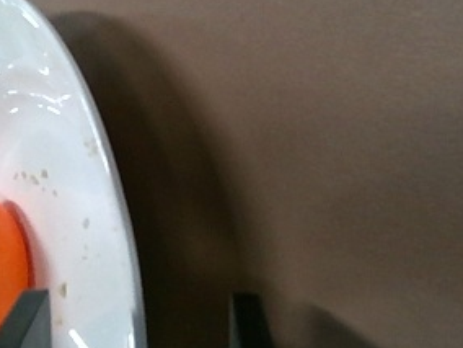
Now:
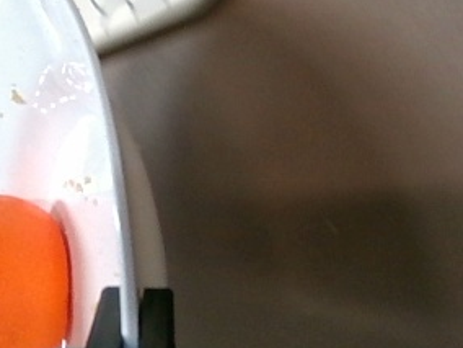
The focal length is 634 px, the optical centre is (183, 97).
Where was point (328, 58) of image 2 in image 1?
out of view
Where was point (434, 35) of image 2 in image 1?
out of view
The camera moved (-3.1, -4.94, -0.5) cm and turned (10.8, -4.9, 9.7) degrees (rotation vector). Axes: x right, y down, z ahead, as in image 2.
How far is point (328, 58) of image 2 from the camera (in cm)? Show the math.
Match in image 1: out of view, so can't triangulate
Estimated depth ≈ 19.4 cm
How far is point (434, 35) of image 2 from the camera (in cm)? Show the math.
Match in image 1: out of view, so can't triangulate
Estimated depth ≈ 16.4 cm
